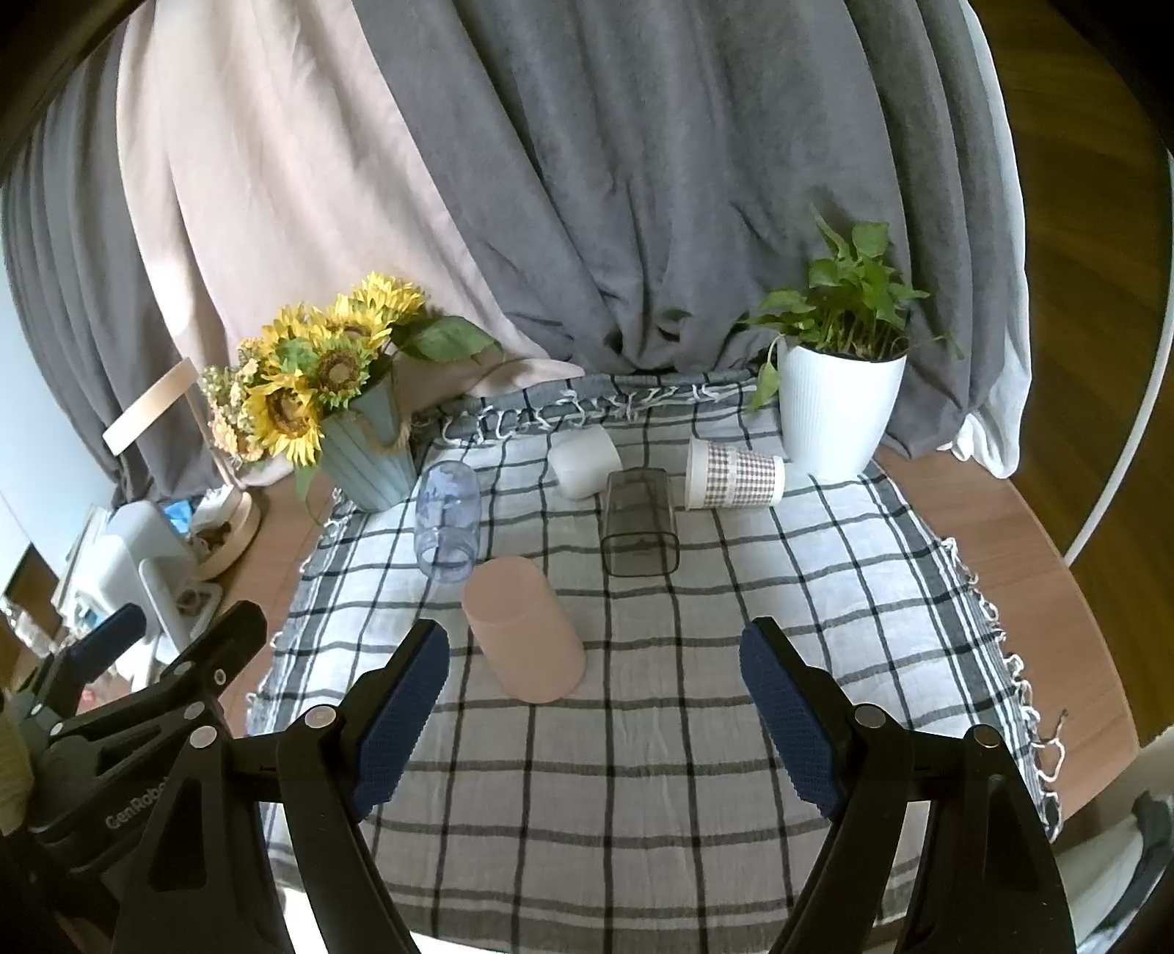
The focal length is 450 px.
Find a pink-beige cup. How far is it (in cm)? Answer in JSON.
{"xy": [519, 624], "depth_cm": 27.0}
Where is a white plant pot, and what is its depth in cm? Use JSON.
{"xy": [833, 402], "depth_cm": 38.0}
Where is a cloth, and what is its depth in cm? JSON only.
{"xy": [633, 813], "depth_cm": 25.4}
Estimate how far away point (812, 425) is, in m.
0.416
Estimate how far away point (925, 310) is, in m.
0.369
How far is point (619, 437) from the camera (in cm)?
56.5
